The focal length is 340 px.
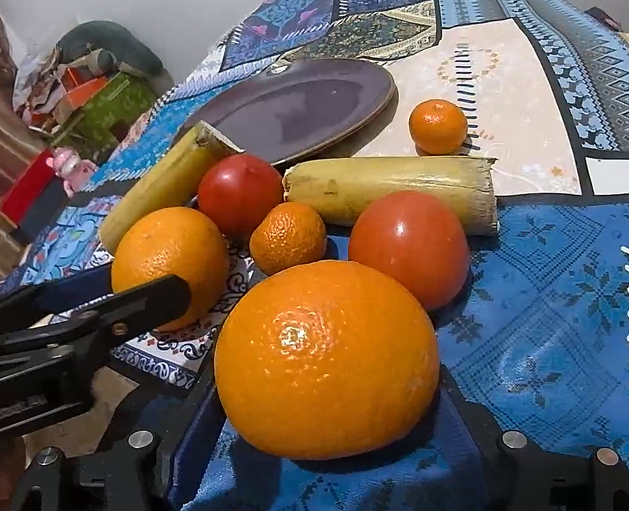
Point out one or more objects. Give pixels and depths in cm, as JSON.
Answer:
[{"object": "pink toy", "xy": [68, 166], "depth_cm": 83.2}]

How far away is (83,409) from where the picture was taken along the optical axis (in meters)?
0.079

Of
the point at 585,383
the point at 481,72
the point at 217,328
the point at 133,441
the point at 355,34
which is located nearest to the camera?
the point at 133,441

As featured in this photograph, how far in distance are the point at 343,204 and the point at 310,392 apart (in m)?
0.103

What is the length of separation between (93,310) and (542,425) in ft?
0.533

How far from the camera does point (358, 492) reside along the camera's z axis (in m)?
0.087

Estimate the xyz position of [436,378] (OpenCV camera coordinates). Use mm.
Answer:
(36, 36, 92)

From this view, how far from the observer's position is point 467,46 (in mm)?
253

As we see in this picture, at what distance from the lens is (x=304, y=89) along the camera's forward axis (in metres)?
0.298

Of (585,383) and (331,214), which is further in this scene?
(331,214)

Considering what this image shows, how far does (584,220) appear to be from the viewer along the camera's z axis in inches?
4.97

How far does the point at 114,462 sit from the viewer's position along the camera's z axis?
5.8 cm

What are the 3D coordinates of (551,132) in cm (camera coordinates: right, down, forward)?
(13.8, -7.6, 15.8)

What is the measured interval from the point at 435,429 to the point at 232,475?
7.3 cm

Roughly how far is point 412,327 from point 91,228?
0.319m

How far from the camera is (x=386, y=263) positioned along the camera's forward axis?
11.9cm

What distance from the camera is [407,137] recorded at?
0.209 m

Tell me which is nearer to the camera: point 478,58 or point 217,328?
point 217,328
